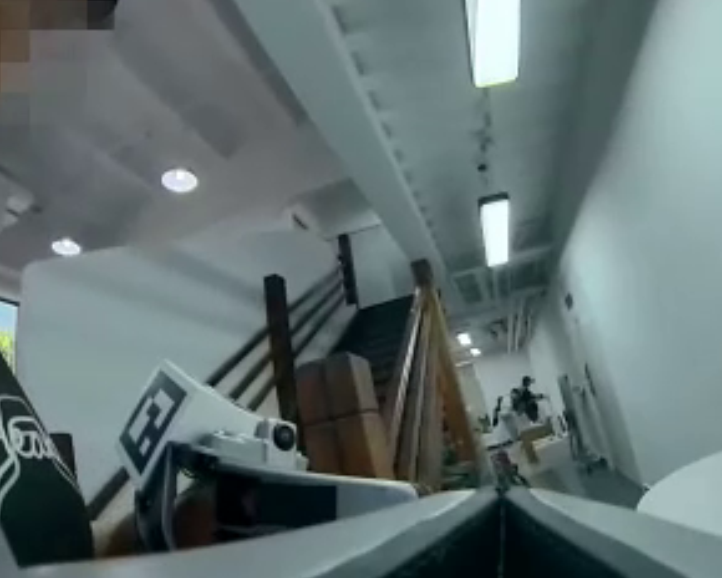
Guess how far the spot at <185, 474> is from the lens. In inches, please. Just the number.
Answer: 7.7
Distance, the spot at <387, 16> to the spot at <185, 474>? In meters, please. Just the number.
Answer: 1.775
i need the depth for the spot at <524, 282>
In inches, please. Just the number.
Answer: 162.4
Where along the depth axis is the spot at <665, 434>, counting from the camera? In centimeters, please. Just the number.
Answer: 157.9
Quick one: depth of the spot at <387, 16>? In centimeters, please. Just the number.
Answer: 145.2
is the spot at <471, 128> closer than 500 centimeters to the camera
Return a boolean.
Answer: True
